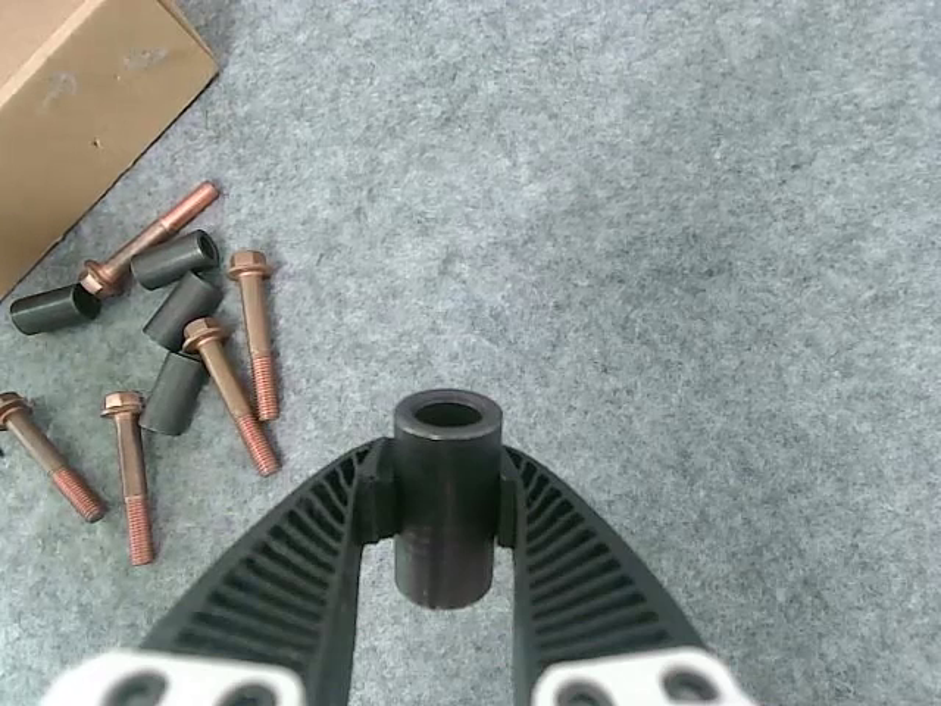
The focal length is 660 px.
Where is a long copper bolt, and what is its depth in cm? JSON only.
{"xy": [203, 334], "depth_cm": 28.8}
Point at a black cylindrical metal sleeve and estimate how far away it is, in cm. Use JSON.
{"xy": [446, 449], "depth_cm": 11.8}
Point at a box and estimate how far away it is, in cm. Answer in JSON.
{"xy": [99, 74], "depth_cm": 28.5}
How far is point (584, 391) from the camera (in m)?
0.267
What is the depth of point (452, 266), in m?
0.289
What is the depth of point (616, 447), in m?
0.260
